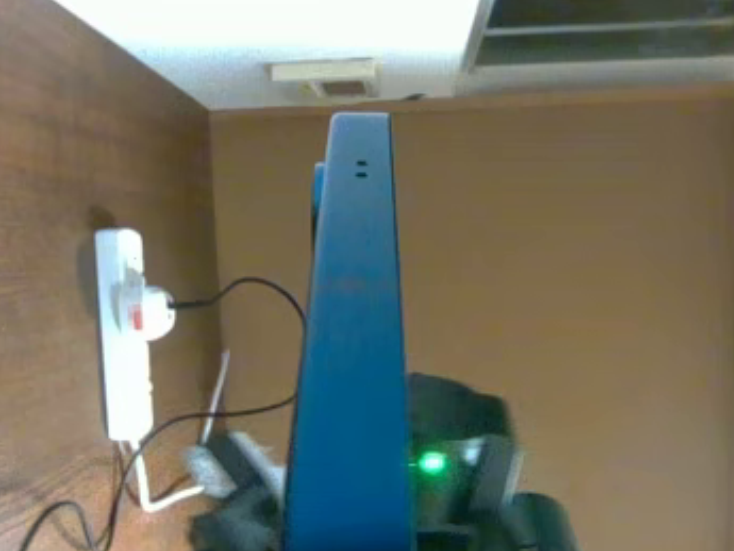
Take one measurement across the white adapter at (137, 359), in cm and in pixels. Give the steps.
Actual size ~ 20.9 cm
Endpoints: (131, 231), (142, 437)
Apparent size = sqrt((142 - 131)**2 + (437 - 231)**2) = 206 px
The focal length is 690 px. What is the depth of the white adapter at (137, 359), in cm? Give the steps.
Depth = focal length * actual size / apparent size = 690 * 20.9 / 206 = 70.0 cm
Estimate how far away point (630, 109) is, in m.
0.96
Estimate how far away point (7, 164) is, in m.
0.52
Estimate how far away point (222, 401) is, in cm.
107.3
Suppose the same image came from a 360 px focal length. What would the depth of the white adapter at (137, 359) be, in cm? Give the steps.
Depth = focal length * actual size / apparent size = 360 * 20.9 / 206 = 36.5 cm
